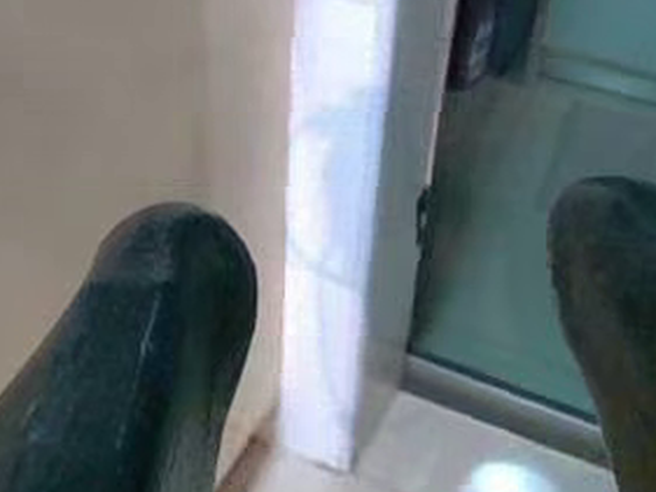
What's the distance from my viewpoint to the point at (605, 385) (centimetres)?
Depth: 9.0 centimetres.

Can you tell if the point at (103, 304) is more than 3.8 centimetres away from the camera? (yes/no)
Yes.

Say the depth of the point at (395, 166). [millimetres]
Roughly 795 millimetres.

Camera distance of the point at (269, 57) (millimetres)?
Around 648 millimetres.

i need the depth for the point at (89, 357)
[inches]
Depth: 2.7 inches.

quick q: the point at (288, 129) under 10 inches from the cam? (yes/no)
No.

